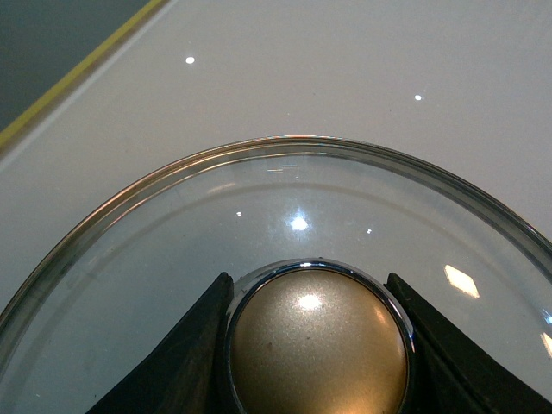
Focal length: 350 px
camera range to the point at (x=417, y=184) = 7in.
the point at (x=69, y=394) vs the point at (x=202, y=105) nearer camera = The point at (x=69, y=394).
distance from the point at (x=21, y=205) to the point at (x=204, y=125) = 5in.
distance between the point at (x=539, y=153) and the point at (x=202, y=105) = 9in.
